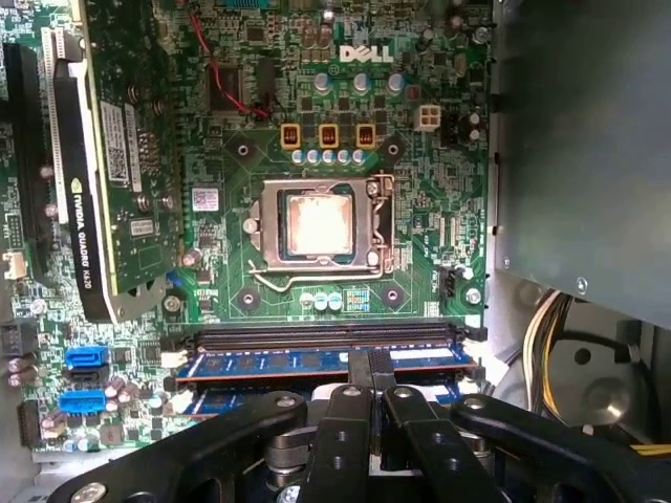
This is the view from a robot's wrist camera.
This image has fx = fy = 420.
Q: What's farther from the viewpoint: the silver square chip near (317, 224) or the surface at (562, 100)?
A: The silver square chip near (317, 224)
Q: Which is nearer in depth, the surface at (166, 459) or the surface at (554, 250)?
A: The surface at (166, 459)
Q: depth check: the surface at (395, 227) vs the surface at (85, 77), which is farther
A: The surface at (395, 227)
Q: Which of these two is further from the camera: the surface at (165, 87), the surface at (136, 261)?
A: The surface at (165, 87)
